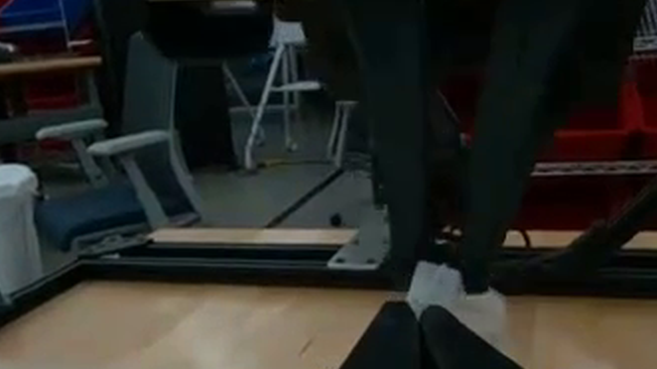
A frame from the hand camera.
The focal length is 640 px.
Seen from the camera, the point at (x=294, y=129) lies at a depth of 504 cm.
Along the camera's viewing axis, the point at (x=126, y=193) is 221 cm out.
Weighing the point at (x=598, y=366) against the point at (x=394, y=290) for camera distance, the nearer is the point at (x=598, y=366).
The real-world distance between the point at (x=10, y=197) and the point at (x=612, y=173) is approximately 194 cm.
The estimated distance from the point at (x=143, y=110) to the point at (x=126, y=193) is 29 cm.
